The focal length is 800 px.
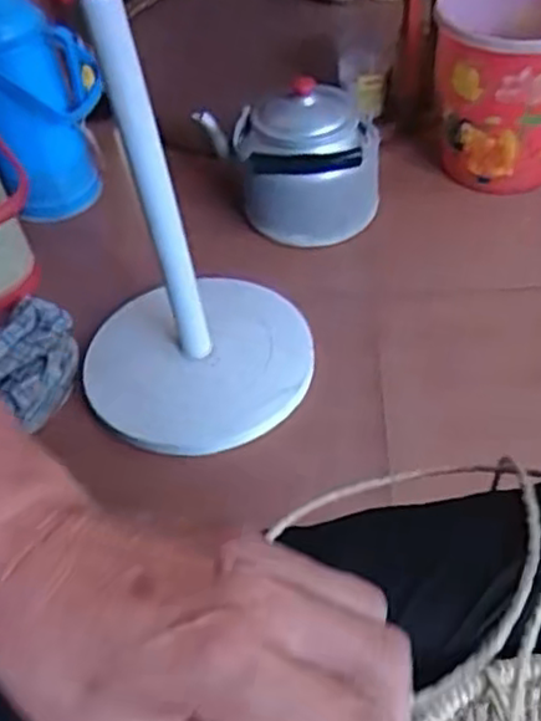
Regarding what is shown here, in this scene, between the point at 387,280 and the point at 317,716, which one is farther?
the point at 387,280

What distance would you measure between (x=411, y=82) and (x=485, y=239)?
325 millimetres

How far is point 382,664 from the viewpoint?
0.254m

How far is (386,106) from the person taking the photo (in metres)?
1.459

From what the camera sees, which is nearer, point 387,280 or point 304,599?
point 304,599

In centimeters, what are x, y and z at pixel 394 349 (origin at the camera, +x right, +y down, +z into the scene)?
(17.7, -1.3, 112.3)

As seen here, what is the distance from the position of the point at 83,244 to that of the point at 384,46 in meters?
0.617

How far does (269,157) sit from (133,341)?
319 millimetres

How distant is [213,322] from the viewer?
3.611 feet

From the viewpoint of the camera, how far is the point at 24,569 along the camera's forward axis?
25.7 cm

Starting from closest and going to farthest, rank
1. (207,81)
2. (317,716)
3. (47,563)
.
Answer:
(317,716) → (47,563) → (207,81)

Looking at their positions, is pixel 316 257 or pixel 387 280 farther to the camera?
pixel 316 257

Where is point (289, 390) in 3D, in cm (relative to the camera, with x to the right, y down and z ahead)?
(2.7, 4.2, 105.6)

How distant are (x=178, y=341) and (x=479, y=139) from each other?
56.6 cm

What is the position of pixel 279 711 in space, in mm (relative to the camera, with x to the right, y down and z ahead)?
(3, 103, 230)

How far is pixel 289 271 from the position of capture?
1413 millimetres

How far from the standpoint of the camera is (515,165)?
4.130ft

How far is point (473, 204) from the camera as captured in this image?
51.90 inches

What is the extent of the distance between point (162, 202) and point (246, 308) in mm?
272

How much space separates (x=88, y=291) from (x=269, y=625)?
1.162 m

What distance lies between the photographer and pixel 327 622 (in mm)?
257

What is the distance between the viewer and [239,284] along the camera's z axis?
45.91 inches

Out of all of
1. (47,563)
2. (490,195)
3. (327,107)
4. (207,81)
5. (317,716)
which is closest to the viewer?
(317,716)
